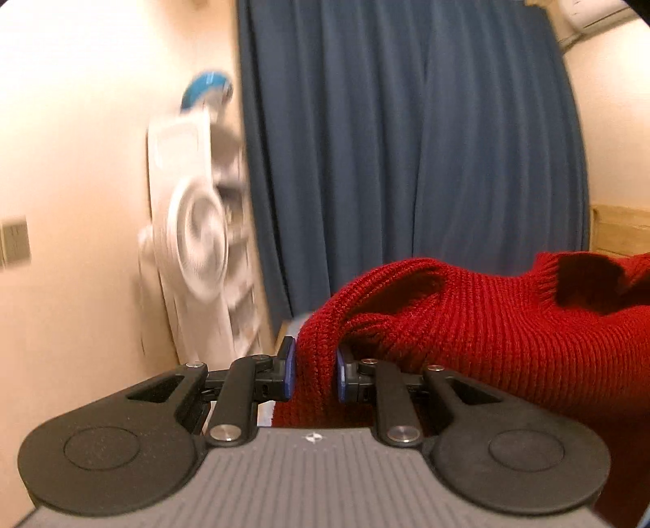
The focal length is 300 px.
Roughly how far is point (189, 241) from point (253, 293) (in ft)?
2.71

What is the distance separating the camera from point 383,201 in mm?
1466

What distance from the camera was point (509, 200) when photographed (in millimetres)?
1386

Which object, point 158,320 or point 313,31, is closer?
point 158,320

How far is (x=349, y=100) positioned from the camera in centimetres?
132.8

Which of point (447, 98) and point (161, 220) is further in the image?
point (447, 98)

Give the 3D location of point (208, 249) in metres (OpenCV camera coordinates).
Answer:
(-0.306, -0.061, 0.787)

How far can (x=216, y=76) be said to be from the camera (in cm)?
106.0

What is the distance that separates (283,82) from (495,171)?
1200mm

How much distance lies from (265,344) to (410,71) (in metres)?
1.70

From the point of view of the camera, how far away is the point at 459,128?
135.3 centimetres

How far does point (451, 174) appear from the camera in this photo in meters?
1.40

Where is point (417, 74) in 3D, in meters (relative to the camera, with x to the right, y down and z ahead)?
(0.531, -1.075, 1.324)

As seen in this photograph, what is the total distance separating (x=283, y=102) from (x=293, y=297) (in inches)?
39.13

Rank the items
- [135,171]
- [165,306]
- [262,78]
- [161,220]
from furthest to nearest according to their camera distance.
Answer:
[262,78], [165,306], [135,171], [161,220]

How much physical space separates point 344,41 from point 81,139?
1.33 meters

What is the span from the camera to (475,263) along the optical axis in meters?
1.47

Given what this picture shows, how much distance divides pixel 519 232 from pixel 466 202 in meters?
0.38

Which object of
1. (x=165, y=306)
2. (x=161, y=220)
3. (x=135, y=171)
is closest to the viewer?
(x=161, y=220)

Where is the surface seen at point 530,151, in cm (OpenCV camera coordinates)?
(122.8, -70.0, 133.6)

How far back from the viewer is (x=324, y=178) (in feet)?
4.75

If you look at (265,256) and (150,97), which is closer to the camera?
(150,97)

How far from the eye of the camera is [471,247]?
57.44 inches
